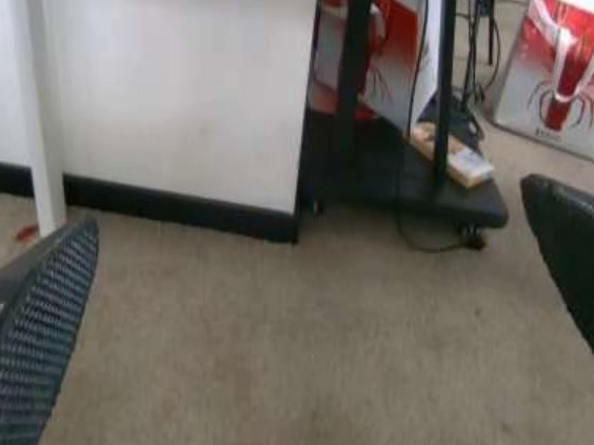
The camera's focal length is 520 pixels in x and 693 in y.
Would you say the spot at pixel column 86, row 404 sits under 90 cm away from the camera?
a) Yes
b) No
a
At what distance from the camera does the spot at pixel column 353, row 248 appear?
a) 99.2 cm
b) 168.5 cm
a
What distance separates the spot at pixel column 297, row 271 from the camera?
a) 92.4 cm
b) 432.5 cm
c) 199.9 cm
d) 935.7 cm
a
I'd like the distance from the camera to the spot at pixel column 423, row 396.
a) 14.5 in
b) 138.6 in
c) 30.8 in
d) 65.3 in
c
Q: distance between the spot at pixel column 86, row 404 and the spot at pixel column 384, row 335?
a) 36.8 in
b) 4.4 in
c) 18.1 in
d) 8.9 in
c
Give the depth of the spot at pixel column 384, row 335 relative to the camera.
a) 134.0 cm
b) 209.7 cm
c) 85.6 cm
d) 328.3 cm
c
